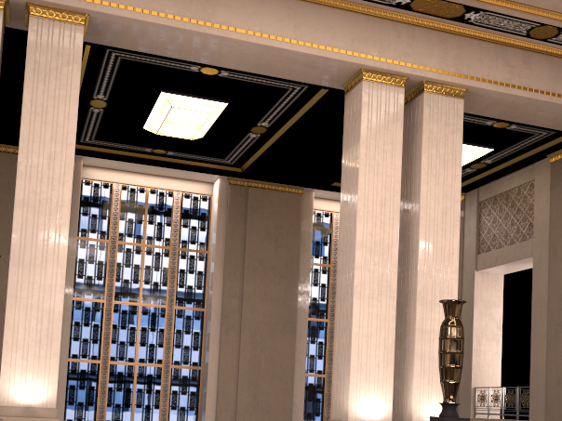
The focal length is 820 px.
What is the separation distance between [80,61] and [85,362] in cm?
829

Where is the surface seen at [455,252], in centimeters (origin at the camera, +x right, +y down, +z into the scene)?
(268, 64, 1261)

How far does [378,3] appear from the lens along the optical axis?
497 inches

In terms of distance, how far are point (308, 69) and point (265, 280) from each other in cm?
688

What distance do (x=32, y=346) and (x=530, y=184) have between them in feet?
34.9

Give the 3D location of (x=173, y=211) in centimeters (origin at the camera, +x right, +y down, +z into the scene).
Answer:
(-245, 4, 1894)

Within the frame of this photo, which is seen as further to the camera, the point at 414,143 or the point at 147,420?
the point at 147,420

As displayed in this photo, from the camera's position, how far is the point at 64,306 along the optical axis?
1717 cm

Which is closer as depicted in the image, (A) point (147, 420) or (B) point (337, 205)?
(A) point (147, 420)

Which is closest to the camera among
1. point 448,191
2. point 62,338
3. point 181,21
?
point 181,21

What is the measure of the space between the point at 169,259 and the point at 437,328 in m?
8.09

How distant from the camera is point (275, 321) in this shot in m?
18.5

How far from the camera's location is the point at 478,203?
18.5 metres

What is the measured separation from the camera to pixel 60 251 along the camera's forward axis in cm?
1076

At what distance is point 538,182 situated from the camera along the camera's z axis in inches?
645

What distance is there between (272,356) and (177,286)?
267cm

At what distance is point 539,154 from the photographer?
53.3ft

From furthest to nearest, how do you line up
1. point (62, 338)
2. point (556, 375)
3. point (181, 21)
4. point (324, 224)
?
point (324, 224) → point (62, 338) → point (556, 375) → point (181, 21)

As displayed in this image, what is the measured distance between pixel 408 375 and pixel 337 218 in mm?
8395

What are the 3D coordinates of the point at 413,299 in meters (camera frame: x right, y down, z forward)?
(2.01, 1.35, 12.35)

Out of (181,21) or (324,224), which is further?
(324,224)

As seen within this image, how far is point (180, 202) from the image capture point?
750 inches

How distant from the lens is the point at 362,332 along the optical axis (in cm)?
1186
